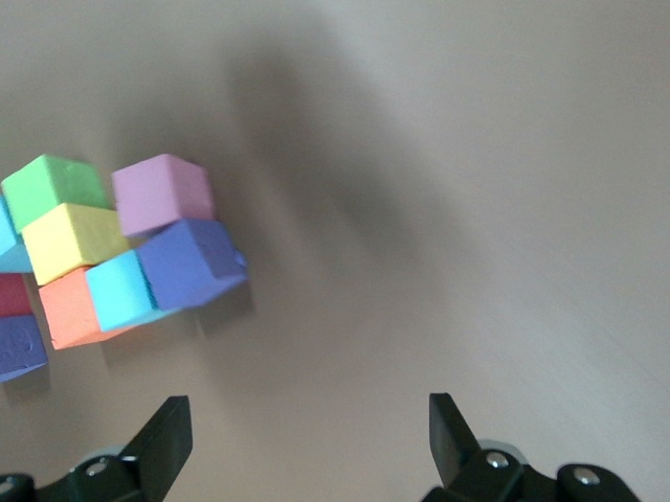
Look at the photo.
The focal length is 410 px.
Q: Under 10 cm from the camera, the point at (214,232)? True or false?
A: False
Q: Find the depth of the point at (293,243). Give it in centimeters.
A: 38.0 cm
Q: please estimate depth for the point at (60,137)
Give it in centimeters.
A: 46.8 cm
Q: Figure out whether the point at (399,119) or the point at (488,486) is nearer the camera.
A: The point at (488,486)
Q: i need the depth for the point at (422,256)
Give it in centimeters.
A: 34.5 cm
Q: Distance of the point at (548,430) from the lens in centimeters?
A: 31.3 cm
Q: Could you tell me how far apart the point at (422,256) and the point at (488,486) really are in centimeters?
A: 26.0 cm
